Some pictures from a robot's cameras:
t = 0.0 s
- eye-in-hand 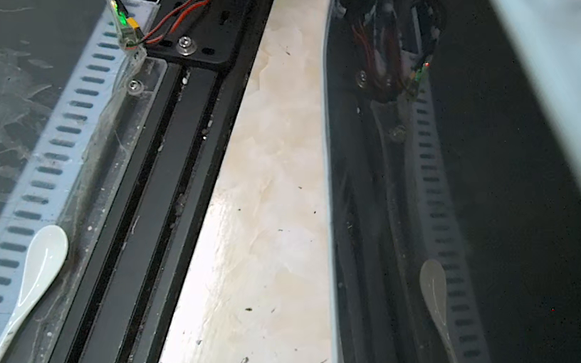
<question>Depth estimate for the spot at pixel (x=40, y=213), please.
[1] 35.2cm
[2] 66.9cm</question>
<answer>1</answer>
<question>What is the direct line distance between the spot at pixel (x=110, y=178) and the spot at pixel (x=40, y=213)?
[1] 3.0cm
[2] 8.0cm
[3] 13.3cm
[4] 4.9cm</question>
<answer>4</answer>
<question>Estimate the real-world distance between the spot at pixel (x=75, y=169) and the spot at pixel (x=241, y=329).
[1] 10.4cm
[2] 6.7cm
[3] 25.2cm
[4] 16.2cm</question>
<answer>4</answer>
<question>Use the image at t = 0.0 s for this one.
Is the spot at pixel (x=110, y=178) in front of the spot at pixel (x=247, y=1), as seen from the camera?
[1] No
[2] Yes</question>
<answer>2</answer>
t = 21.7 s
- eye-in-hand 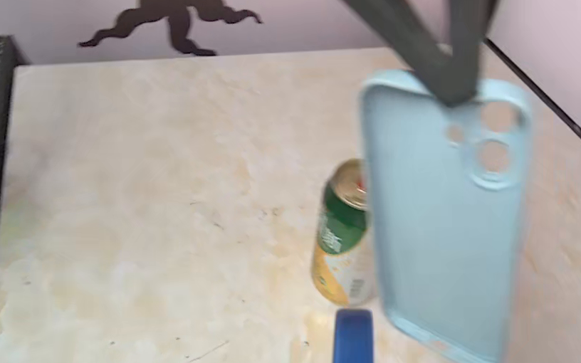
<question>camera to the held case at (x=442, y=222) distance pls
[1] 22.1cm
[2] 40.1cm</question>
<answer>1</answer>
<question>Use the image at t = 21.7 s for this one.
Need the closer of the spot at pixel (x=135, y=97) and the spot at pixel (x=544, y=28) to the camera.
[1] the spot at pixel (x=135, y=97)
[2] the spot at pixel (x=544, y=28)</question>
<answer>1</answer>
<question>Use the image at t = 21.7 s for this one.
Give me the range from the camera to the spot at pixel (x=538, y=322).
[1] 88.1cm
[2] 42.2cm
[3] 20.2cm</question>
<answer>2</answer>
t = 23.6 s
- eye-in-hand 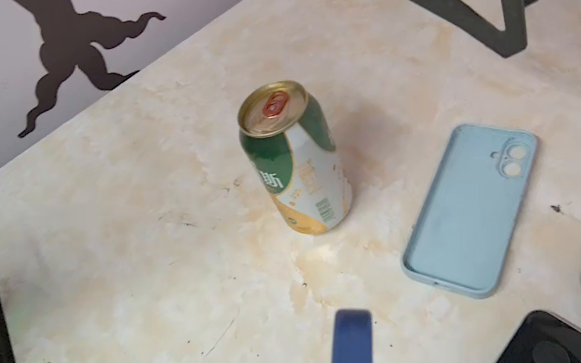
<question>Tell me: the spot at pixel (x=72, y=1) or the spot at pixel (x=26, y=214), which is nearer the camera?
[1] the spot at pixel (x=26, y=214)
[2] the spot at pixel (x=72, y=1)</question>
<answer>1</answer>
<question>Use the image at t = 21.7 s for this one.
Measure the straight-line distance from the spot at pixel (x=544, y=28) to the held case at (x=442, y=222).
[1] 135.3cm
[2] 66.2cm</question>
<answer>2</answer>
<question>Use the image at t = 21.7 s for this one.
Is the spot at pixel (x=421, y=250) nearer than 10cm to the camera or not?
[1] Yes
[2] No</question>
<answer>2</answer>
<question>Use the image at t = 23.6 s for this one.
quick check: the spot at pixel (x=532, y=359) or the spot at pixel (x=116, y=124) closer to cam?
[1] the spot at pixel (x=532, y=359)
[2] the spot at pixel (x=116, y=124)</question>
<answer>1</answer>
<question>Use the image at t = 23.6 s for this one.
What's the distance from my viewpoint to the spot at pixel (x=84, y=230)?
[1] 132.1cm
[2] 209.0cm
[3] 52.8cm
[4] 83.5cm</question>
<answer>3</answer>
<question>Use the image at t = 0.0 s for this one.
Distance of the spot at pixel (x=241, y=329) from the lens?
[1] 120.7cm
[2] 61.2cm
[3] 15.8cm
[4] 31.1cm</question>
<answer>4</answer>
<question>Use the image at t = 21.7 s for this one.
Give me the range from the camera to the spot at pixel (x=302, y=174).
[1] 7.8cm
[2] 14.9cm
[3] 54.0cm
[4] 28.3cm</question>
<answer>3</answer>
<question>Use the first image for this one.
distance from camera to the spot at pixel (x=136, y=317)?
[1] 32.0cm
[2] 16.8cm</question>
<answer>1</answer>
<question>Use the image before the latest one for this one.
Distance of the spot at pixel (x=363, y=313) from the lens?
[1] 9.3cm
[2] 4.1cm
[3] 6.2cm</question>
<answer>1</answer>
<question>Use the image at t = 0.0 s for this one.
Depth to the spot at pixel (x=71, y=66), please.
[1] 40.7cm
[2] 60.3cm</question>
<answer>1</answer>
